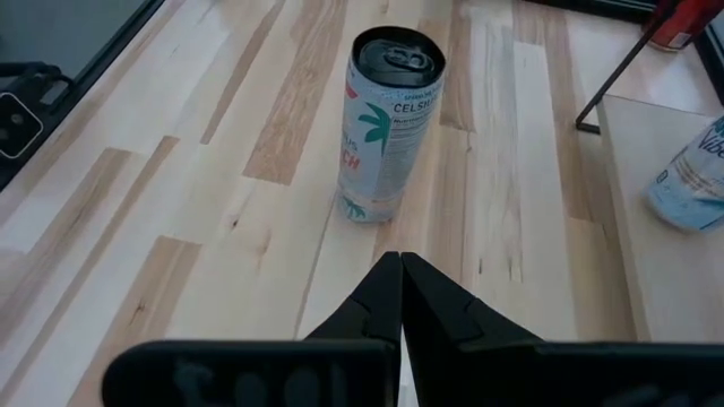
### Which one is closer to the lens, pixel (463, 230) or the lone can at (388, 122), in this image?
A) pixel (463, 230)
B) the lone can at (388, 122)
B)

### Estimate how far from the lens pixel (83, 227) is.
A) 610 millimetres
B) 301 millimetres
B)

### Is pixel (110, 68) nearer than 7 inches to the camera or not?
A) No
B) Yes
A)

